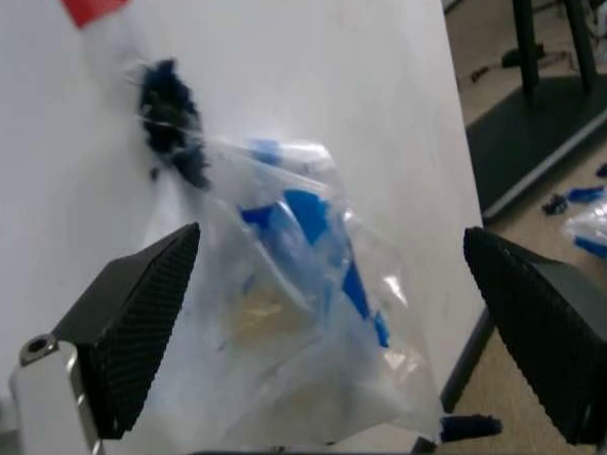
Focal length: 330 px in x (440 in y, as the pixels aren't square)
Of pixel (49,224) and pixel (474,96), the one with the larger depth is pixel (474,96).
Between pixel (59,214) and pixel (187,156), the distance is 10.8 centimetres.
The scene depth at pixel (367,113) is 49.1 centimetres.
